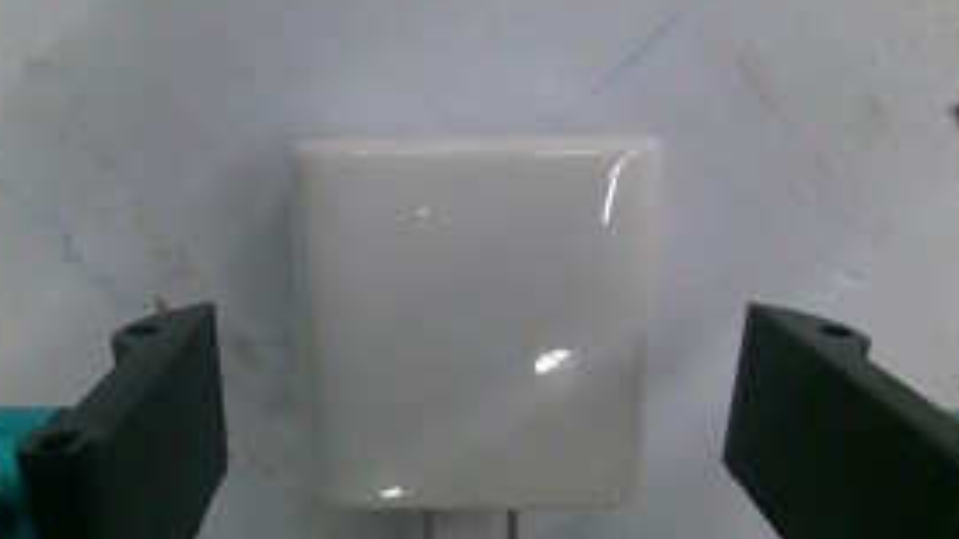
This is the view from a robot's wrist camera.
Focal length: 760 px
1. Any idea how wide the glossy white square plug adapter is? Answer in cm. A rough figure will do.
4
